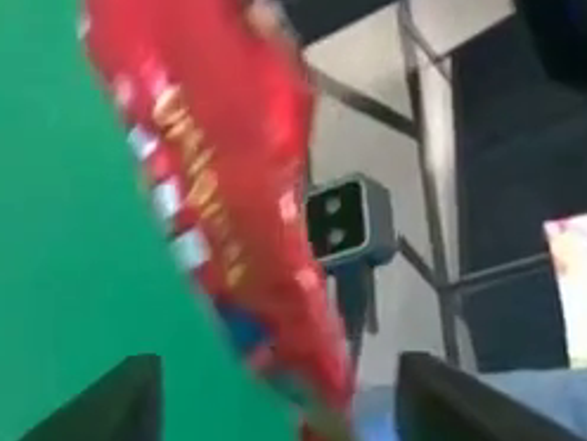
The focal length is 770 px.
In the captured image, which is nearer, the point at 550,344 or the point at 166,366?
the point at 166,366

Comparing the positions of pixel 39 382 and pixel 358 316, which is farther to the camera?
pixel 358 316

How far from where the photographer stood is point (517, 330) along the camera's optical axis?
201.1 cm

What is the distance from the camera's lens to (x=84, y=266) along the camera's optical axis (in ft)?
1.094

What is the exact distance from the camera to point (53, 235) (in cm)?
32.7

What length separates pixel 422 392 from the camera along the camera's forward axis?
96 mm

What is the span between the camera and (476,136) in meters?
2.350

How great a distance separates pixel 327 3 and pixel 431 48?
100.12 inches

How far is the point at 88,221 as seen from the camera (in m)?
0.343

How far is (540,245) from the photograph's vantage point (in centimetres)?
204.9

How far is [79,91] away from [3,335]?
0.128m

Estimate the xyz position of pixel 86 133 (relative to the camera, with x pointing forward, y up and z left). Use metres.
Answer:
(0.358, 0.041, 0.098)

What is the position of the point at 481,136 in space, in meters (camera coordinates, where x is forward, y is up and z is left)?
(2.343, 0.245, -0.548)

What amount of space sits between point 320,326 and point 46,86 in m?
0.302

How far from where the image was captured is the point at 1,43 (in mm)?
338

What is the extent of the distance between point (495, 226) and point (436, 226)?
16.9cm

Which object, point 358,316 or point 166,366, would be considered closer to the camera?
point 166,366

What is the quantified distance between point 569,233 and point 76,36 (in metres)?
1.477

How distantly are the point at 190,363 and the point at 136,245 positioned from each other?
62 mm

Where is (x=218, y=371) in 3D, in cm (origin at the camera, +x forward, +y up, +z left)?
(37.4, -7.4, 3.7)

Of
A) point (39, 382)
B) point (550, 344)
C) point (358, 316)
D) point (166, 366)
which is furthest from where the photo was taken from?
point (550, 344)

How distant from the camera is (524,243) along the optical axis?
209.5 centimetres

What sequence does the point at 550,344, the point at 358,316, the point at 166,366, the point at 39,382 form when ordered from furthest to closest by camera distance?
the point at 550,344 → the point at 358,316 → the point at 166,366 → the point at 39,382
